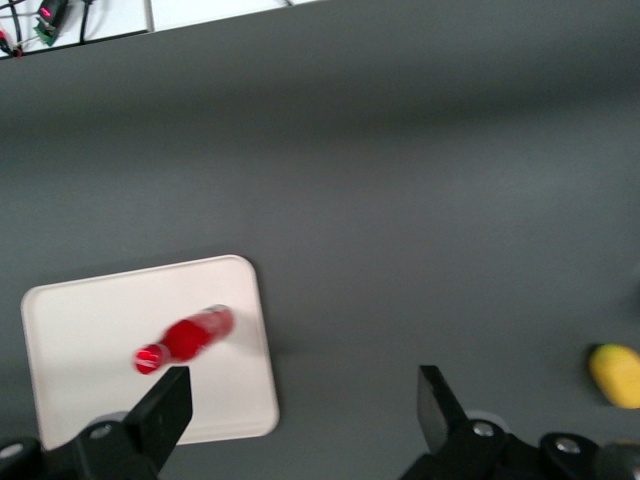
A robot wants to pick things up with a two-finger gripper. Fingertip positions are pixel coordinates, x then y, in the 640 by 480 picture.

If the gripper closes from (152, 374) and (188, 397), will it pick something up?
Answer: No

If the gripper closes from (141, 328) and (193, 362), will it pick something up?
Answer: Yes

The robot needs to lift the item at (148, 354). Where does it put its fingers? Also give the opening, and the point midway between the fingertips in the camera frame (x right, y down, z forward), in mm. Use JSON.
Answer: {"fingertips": [[156, 328], [178, 369]], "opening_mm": 47, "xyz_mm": [-154, 107, 377]}

